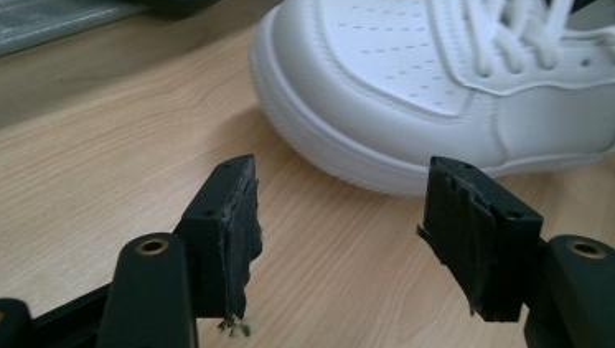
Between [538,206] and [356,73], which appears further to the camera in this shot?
[538,206]

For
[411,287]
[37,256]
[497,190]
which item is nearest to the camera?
[497,190]

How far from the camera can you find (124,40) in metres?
0.214

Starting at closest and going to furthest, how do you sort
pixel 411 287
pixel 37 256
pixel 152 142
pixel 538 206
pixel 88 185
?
pixel 37 256 → pixel 88 185 → pixel 152 142 → pixel 411 287 → pixel 538 206

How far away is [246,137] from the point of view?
0.216 metres

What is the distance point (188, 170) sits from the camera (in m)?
0.192

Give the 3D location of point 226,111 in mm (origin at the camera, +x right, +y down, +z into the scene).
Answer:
(-49, -38, 219)

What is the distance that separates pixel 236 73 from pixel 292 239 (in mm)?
116

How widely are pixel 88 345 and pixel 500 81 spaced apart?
0.176 m

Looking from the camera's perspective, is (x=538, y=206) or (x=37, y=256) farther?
(x=538, y=206)

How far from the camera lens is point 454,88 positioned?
0.160 metres

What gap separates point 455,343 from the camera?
0.207 meters

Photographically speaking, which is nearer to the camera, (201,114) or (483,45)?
(483,45)

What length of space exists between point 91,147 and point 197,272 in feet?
0.453

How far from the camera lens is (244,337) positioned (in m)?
0.165

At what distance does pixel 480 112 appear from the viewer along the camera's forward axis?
163mm

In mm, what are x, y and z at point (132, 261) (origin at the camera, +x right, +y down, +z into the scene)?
(-32, 16, 65)

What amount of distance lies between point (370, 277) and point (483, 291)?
0.431ft

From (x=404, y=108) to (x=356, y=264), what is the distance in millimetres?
96

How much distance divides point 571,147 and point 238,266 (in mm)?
183

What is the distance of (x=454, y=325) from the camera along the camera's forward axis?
0.695 feet

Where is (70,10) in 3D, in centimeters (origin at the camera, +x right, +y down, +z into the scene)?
(-13.4, -9.2, 20.2)

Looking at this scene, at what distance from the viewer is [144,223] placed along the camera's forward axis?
171 mm
